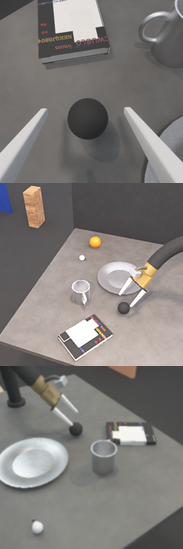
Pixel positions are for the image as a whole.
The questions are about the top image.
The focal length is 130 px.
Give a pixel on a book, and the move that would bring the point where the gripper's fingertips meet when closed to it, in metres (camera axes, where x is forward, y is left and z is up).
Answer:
[70,30], offset (0.123, 0.037, 0.141)

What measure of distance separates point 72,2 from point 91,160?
1.041 ft

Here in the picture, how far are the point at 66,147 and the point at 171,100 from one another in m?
0.186

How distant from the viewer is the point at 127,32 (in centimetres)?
27.7

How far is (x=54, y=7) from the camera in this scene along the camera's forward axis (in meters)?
0.286

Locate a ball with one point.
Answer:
(87, 118)

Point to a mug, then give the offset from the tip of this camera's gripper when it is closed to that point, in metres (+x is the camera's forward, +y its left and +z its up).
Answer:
(181, 33), offset (0.047, -0.131, 0.102)

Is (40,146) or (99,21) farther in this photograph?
(99,21)

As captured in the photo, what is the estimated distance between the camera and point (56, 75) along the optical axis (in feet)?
0.797

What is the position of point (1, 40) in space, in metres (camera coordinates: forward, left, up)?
(0.280, 0.194, 0.111)

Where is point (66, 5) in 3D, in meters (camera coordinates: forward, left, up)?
(0.287, 0.055, 0.190)

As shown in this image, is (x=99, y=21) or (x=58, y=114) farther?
(x=99, y=21)

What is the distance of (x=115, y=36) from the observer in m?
0.275

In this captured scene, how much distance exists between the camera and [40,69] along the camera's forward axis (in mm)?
249

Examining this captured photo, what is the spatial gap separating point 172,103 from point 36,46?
10.98 inches

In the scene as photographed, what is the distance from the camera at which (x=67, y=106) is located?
8.66 inches

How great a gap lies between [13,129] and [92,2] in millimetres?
299

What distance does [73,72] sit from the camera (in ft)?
0.803

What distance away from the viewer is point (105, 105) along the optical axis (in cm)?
21.9
